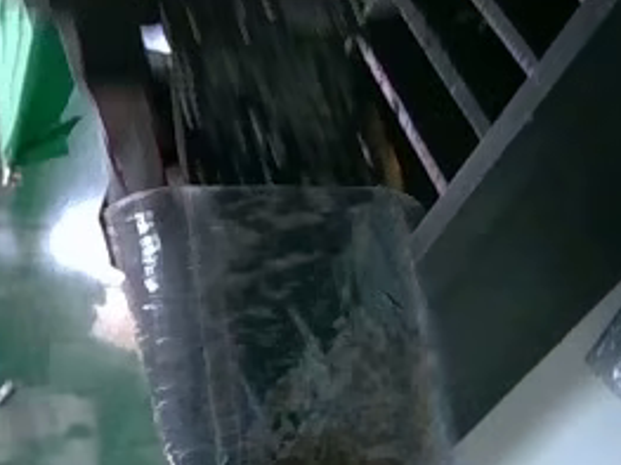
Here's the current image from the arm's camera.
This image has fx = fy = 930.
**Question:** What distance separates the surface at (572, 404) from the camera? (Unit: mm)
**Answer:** 566 mm

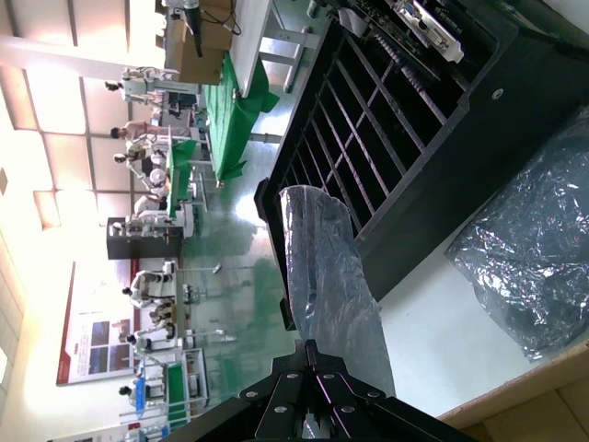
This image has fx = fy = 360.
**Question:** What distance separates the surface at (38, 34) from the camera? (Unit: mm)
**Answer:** 5644 mm

